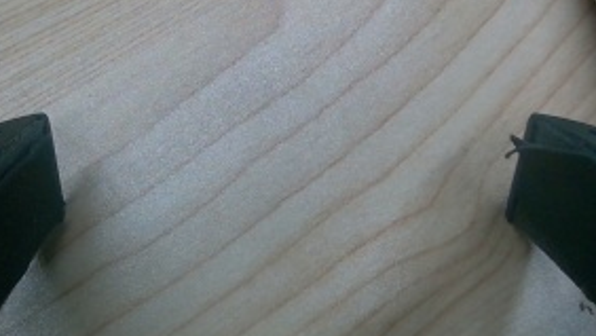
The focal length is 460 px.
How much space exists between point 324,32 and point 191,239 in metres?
0.059

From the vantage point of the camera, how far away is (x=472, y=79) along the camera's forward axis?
111 millimetres

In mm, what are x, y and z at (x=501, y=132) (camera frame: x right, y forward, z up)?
(45, 108, 8)

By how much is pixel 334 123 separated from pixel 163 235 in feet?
0.146

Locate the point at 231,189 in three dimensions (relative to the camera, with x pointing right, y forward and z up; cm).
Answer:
(-1.4, 9.7, -0.4)

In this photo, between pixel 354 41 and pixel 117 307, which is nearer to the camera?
pixel 117 307

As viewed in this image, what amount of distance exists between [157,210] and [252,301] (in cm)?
2.7

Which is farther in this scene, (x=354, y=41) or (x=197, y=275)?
(x=354, y=41)

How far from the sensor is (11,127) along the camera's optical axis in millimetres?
75

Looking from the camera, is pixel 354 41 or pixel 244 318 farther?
pixel 354 41

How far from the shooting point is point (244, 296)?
91 millimetres

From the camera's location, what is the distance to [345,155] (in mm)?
102

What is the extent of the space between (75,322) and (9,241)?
27 millimetres

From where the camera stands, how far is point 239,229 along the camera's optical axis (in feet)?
0.310

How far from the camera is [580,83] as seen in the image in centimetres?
11.4

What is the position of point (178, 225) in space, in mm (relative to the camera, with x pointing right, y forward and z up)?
(-25, 93, -12)

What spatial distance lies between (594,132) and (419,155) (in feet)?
0.108

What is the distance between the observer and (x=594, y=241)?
0.073m

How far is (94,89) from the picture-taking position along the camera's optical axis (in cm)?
10.1

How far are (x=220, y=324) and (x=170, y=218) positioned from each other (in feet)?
0.076

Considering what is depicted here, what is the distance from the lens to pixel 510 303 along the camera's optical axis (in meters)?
0.096
